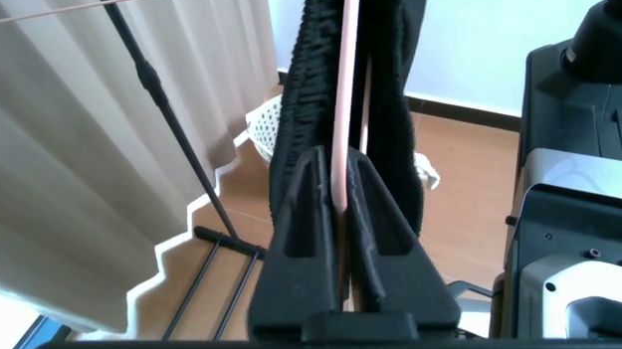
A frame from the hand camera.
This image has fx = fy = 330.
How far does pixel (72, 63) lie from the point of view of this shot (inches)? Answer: 27.6 inches
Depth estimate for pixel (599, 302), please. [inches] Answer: 10.4 inches
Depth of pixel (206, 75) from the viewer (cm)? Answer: 107.3 centimetres
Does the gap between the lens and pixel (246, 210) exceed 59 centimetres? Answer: Yes
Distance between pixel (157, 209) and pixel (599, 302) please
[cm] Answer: 113.4 centimetres
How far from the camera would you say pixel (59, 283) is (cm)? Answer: 83.6 centimetres
